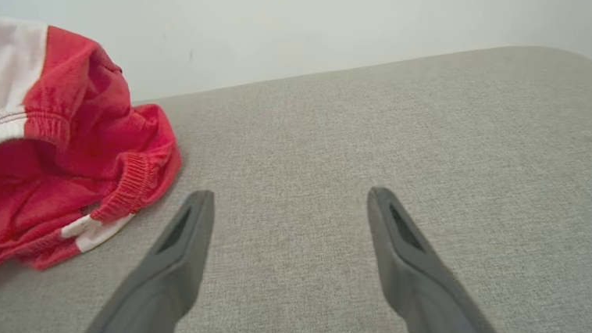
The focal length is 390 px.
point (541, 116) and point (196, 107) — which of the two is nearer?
point (541, 116)

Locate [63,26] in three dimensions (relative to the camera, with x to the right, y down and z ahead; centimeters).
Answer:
(-36.6, -22.1, 61.3)

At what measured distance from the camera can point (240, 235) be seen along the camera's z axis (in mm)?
241

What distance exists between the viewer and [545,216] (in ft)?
0.726

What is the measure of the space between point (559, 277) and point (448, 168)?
0.100m

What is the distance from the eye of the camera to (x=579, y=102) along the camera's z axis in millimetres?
329

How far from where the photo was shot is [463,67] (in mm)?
426

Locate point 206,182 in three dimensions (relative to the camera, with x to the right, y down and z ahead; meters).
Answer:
(-0.067, 0.012, 0.289)

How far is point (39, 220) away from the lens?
0.248 meters

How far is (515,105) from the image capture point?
33.1 centimetres

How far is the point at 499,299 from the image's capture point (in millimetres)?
184

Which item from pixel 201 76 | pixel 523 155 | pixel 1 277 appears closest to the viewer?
pixel 1 277

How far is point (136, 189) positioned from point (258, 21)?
0.447 m

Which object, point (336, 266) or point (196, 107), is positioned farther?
point (196, 107)

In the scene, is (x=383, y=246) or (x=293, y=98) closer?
(x=383, y=246)

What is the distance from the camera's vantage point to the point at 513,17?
2.053 feet

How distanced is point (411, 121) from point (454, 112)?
4.1 cm

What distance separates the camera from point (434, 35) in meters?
0.638

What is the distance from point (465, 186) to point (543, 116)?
0.126m

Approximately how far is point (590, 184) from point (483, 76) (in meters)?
0.186

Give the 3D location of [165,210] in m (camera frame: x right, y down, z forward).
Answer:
(-0.092, 0.031, 0.269)

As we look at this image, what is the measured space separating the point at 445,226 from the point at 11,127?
25.8 centimetres

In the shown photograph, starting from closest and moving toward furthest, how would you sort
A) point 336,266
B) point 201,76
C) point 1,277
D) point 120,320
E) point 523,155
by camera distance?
point 120,320 → point 336,266 → point 1,277 → point 523,155 → point 201,76
